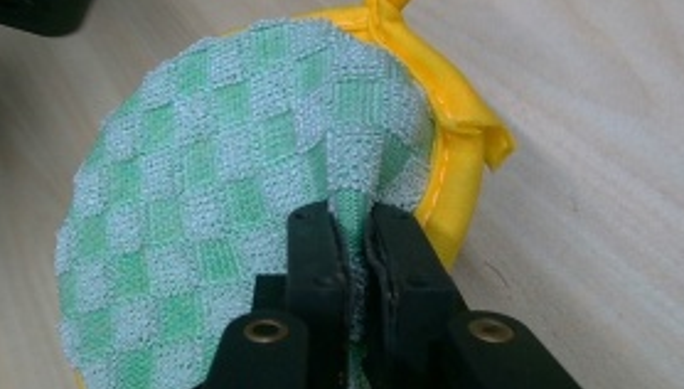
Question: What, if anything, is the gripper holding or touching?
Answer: The gripper is pinching a fold of the textured fabric item with a green and pale blue checked pattern.

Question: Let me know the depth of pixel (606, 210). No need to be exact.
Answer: About 14 cm

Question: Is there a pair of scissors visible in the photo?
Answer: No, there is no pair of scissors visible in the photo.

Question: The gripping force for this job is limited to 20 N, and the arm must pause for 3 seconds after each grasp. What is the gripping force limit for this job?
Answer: The gripping force limit for this job is 20 N.

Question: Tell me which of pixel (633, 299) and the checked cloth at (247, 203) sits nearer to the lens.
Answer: The checked cloth at (247, 203)

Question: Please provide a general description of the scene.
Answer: A dark two-fingered gripper is positioned over a rounded fabric item with a green and pale blue checked surface and yellow edging. The item rests on a light surface with a wood-like grain. Part of another dark object is visible in the upper left corner.

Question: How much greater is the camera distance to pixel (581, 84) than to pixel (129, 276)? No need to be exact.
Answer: About 4 cm

